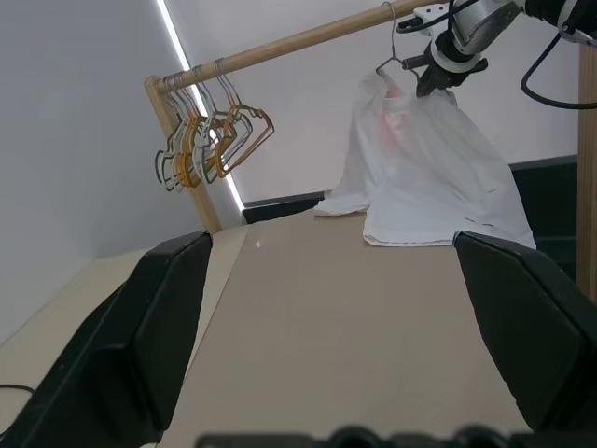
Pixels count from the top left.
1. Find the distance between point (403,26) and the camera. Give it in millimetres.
507 mm
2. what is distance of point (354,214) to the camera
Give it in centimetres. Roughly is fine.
67 cm
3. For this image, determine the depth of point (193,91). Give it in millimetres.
731 mm
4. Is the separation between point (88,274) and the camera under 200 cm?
Yes
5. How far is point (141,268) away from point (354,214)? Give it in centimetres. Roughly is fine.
61 cm
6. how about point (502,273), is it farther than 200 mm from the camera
No
